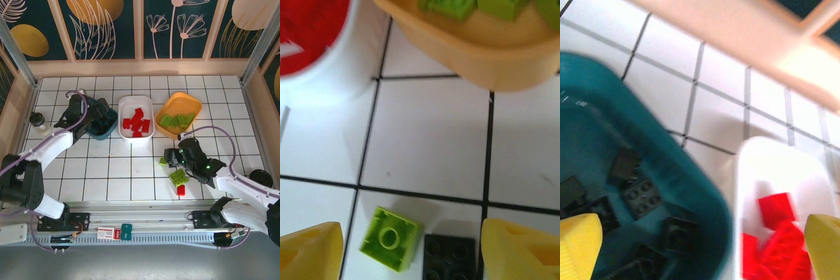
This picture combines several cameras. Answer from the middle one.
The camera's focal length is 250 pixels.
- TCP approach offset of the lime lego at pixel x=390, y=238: 51 mm
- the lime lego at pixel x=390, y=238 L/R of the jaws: left
